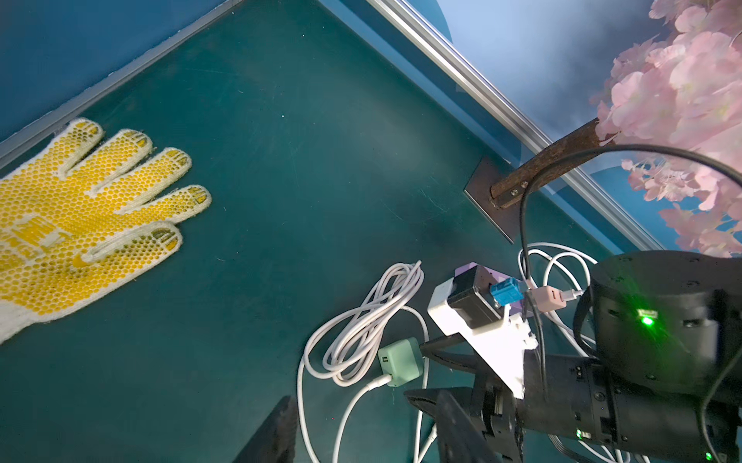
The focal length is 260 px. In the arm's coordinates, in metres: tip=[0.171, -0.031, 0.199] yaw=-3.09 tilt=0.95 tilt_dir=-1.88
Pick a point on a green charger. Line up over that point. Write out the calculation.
Green charger: at (400, 357)
Going straight down, the gripper lands at: (278, 380)
Offset right in the image: about 0.122 m
Offset up in the image: about 0.020 m
Image right, in the arm's axes = (cos(yaw), sin(yaw)) = (cos(-3.09), sin(-3.09)) = (-0.999, -0.052)
Image up, in the arm's axes = (-sin(yaw), cos(yaw)) = (0.052, -0.999)
Move = offset right * image right + offset up * image up = 0.122 * (-0.999, -0.052) + 0.020 * (0.052, -0.999) = (-0.121, -0.026) m
Goal = tip + move = (0.171, -0.031) + (-0.121, -0.026) = (0.050, -0.057) m
Length of the move = sqrt((-0.121)^2 + (-0.026)^2) = 0.124 m
Lined up before moving (within 0.02 m)? 0.124 >= 0.02, so no
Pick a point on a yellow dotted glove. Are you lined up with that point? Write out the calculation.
Yellow dotted glove: at (83, 232)
Going straight down, the gripper lands at: (278, 380)
Offset right in the image: about -0.170 m
Offset up in the image: about 0.107 m
Image right, in the arm's axes = (cos(yaw), sin(yaw)) = (cos(-3.09), sin(-3.09)) = (-0.999, -0.052)
Image up, in the arm's axes = (-sin(yaw), cos(yaw)) = (0.052, -0.999)
Move = offset right * image right + offset up * image up = -0.170 * (-0.999, -0.052) + 0.107 * (0.052, -0.999) = (0.175, -0.098) m
Goal = tip + move = (0.171, -0.031) + (0.175, -0.098) = (0.346, -0.129) m
Length of the move = sqrt(0.175^2 + (-0.098)^2) = 0.201 m
Lined up (within 0.02 m)? 0.201 >= 0.02, so no
